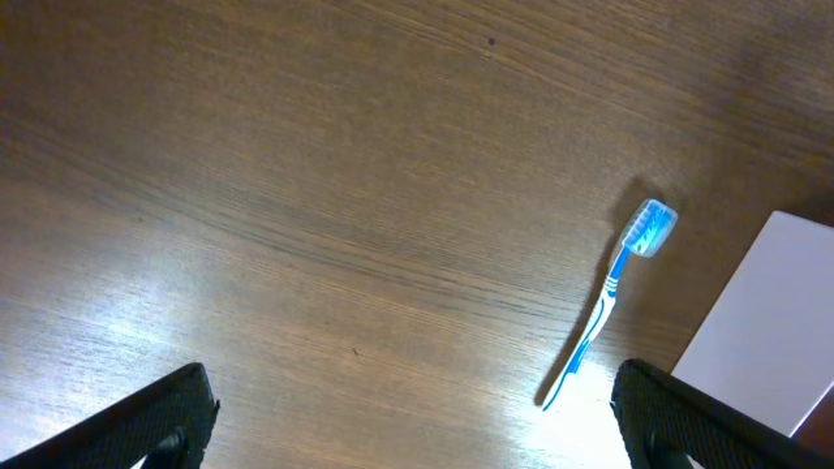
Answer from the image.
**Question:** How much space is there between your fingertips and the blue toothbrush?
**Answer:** Around 24.1 centimeters

